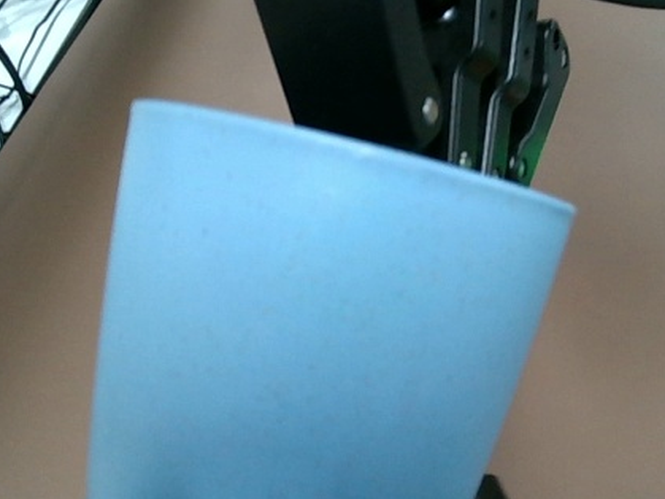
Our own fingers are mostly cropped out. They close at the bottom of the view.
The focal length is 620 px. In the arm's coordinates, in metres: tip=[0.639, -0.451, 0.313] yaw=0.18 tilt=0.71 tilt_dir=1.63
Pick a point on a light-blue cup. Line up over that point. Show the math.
Light-blue cup: pixel (324, 305)
Spot straight below the gripper: (305, 490)
Gap right in the image ≈ -0.001 m
Gap up in the image ≈ -0.001 m
Image right, in the arm's axes = (cos(yaw), sin(yaw)) = (cos(0.18), sin(0.18)) = (0.984, 0.179)
Image up, in the arm's axes = (-sin(yaw), cos(yaw)) = (-0.179, 0.984)
Move = gap right * image right + gap up * image up = -0.001 * (0.984, 0.179) + (-0.001) * (-0.179, 0.984) = (-0.001, -0.001) m
Goal = tip + move = (0.639, -0.451) + (-0.001, -0.001) = (0.638, -0.452) m
Length of the move = sqrt((-0.001)^2 + (-0.001)^2) = 0.001 m
Lined up to begin with (within 0.02 m)? 0.001 < 0.02, so yes
